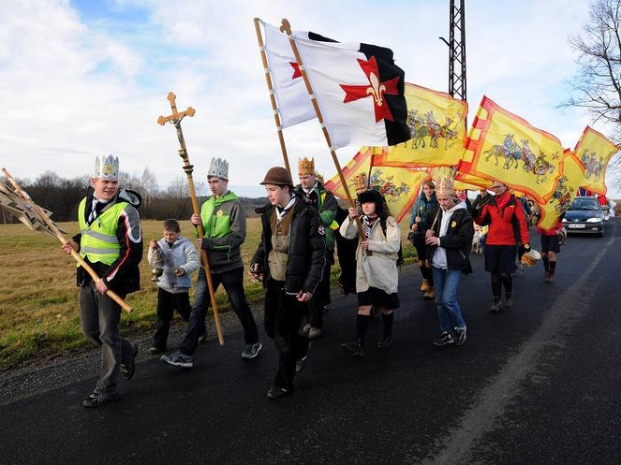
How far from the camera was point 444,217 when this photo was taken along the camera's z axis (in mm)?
5578

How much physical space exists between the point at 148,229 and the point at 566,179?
2862 centimetres

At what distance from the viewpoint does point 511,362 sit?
4.76 meters

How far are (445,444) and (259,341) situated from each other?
2.68m

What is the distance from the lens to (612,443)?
317 cm

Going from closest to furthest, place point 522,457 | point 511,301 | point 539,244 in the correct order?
point 522,457, point 511,301, point 539,244

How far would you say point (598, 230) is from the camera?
18798 millimetres

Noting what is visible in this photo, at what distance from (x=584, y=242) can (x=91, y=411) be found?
57.4ft

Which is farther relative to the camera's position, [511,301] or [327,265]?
[511,301]

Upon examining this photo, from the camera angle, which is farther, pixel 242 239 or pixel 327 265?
pixel 327 265

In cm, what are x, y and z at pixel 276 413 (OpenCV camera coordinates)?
(-27, 142, 361)

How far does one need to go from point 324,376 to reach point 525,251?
5.44 metres

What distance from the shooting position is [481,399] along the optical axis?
12.7 feet

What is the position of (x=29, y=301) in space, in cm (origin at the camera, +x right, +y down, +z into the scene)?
(-527, 130, 846)

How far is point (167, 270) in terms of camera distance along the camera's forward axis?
5416 millimetres

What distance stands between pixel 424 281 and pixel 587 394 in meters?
4.21

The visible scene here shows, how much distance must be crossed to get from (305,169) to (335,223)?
90 centimetres

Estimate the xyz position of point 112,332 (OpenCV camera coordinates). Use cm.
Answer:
(-170, 86, 391)

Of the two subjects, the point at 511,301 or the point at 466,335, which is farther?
the point at 511,301

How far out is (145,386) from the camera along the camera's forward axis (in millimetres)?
4132

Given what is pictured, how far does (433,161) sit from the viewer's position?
782 centimetres

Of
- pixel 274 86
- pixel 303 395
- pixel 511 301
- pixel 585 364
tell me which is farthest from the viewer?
pixel 511 301

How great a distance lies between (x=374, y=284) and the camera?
16.6 ft
